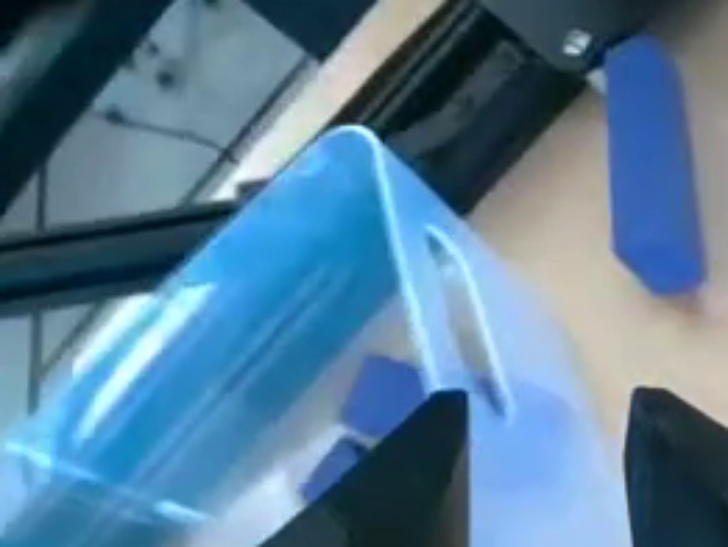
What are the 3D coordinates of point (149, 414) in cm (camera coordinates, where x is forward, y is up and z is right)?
(31.3, -4.7, -7.0)

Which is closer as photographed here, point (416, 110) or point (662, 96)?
point (662, 96)

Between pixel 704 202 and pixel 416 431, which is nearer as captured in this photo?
pixel 416 431

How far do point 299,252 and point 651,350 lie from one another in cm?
11.2

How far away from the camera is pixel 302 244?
28.3 cm

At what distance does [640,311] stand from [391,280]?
0.089m

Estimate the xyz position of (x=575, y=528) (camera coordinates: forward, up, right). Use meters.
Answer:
(0.215, -0.061, 0.051)

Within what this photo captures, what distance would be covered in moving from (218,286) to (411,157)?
82 millimetres

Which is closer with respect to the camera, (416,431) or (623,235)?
(416,431)

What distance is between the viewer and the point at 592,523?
0.707 feet

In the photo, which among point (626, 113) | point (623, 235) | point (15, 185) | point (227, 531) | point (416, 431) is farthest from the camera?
point (15, 185)

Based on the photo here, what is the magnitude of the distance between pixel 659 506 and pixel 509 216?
8.52 inches

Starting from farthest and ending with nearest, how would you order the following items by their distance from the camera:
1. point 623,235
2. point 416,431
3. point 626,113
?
1. point 626,113
2. point 623,235
3. point 416,431

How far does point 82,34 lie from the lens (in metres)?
0.718

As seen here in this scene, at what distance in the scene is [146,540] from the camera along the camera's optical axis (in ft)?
1.120

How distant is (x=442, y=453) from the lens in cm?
8.6

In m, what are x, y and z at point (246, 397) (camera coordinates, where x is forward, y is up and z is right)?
(0.320, -0.043, -0.039)

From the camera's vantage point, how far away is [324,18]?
772mm

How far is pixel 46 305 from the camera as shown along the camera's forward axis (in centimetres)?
30.2

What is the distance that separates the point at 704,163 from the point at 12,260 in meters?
0.210

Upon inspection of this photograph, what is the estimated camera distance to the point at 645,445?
0.296ft

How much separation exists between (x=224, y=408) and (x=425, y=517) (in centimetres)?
25.4

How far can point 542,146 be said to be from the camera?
0.994ft
